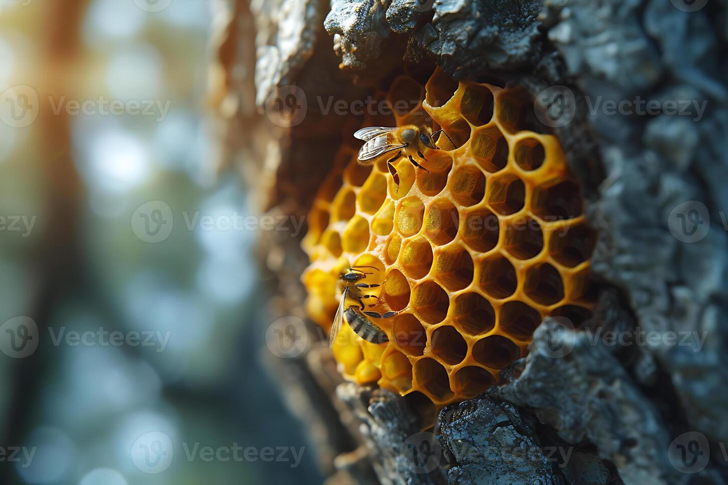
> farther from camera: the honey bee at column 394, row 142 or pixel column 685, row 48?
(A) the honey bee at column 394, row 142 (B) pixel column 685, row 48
A
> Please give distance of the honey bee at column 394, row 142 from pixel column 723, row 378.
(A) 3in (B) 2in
B
